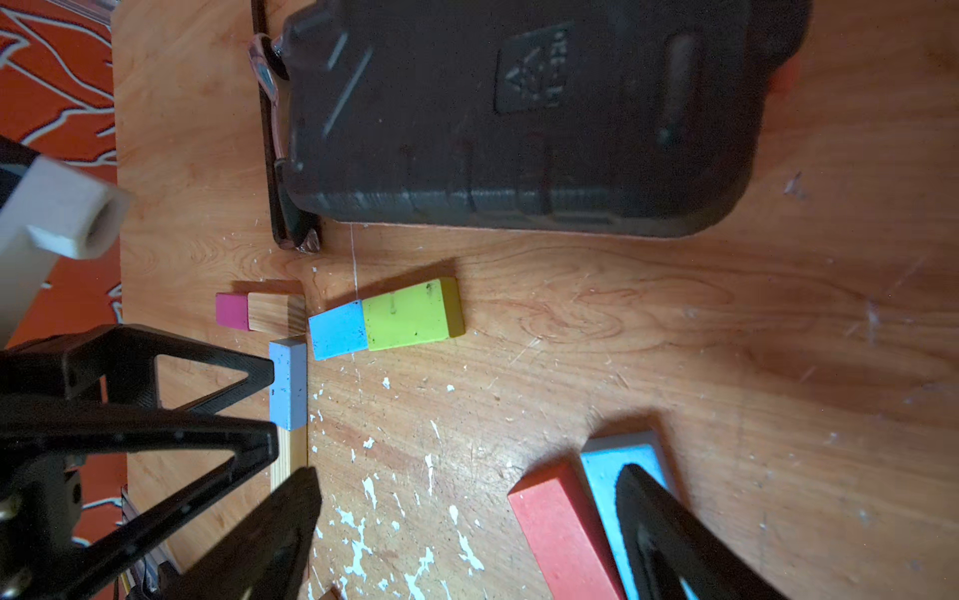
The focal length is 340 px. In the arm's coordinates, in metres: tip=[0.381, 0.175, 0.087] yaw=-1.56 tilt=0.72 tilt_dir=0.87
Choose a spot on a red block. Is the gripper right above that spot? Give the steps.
Red block: pixel (566, 535)
Going straight down, the gripper lands at: (556, 409)
Offset right in the image ~ 0.010 m
Offset up in the image ~ -0.044 m
Image right, in the arm's axes = (cos(yaw), sin(yaw)) = (cos(-1.56), sin(-1.56)) = (0.011, -1.000)
Image up, in the arm's axes = (-sin(yaw), cos(yaw)) = (1.000, 0.011)
Move = offset right * image right + offset up * image up = 0.010 * (0.011, -1.000) + (-0.044) * (1.000, 0.011) = (-0.044, -0.010) m
Target = tip + move = (0.381, 0.175) + (-0.044, -0.010) = (0.337, 0.165) m
Distance to move = sqrt((-0.044)**2 + (-0.010)**2) = 0.045 m
Lined up (within 0.02 m)? 0.045 >= 0.02, so no
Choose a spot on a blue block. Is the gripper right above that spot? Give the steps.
Blue block: pixel (602, 468)
Going straight down, the gripper lands at: (556, 409)
Offset right in the image ~ 0.023 m
Offset up in the image ~ -0.014 m
Image right, in the arm's axes = (cos(yaw), sin(yaw)) = (cos(-1.56), sin(-1.56)) = (0.011, -1.000)
Image up, in the arm's axes = (-sin(yaw), cos(yaw)) = (1.000, 0.011)
Move = offset right * image right + offset up * image up = 0.023 * (0.011, -1.000) + (-0.014) * (1.000, 0.011) = (-0.014, -0.023) m
Target = tip + move = (0.381, 0.175) + (-0.014, -0.023) = (0.367, 0.152) m
Distance to move = sqrt((-0.014)**2 + (-0.023)**2) = 0.027 m
Lined up (within 0.02 m)? 0.027 >= 0.02, so no
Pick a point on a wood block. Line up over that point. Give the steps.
Wood block: pixel (267, 311)
Going straight down, the gripper lands at: (556, 409)
Offset right in the image ~ -0.231 m
Offset up in the image ~ 0.031 m
Image right, in the arm's axes = (cos(yaw), sin(yaw)) = (cos(-1.56), sin(-1.56)) = (0.011, -1.000)
Image up, in the arm's axes = (-sin(yaw), cos(yaw)) = (1.000, 0.011)
Move = offset right * image right + offset up * image up = -0.231 * (0.011, -1.000) + 0.031 * (1.000, 0.011) = (0.028, 0.231) m
Target = tip + move = (0.381, 0.175) + (0.028, 0.231) = (0.409, 0.406) m
Distance to move = sqrt(0.028**2 + 0.231**2) = 0.233 m
Already lined up (within 0.02 m)? 0.233 >= 0.02, so no
